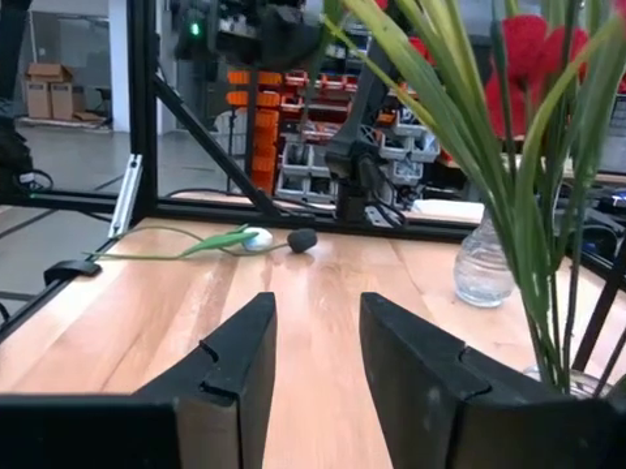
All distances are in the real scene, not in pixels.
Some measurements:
Between the spot at <256, 164> and the spot at <481, 248>, the distance is 86.5 in.
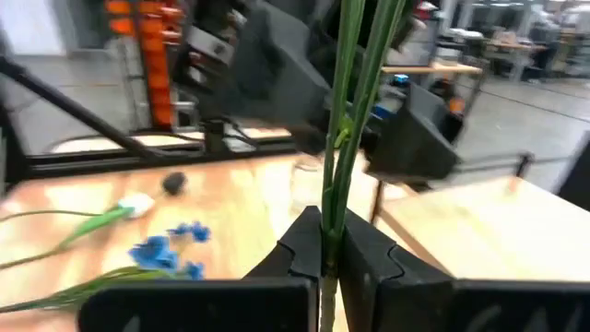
Between the spot at <217, 217> and the spot at <120, 43>, the distance is 87.9 in.
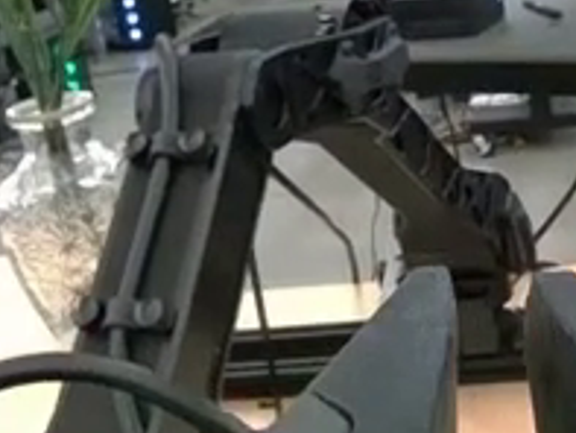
Between the spot at <460, 33> and the spot at <565, 381>, the distance is 41.9 in.
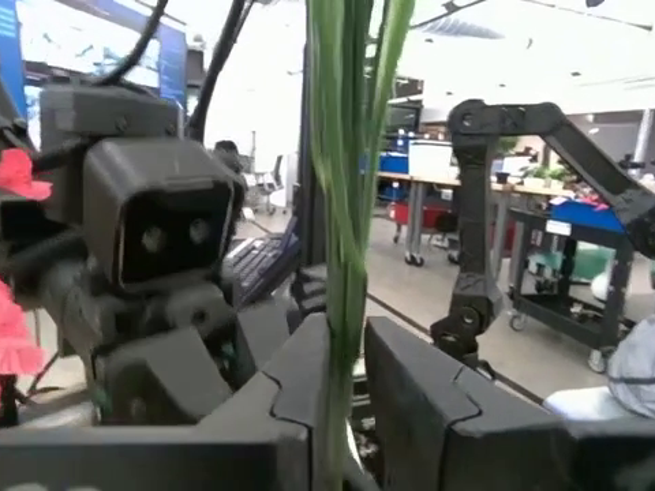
Between the spot at <601, 89> and the spot at <590, 102>, the distance is 6.9 in.
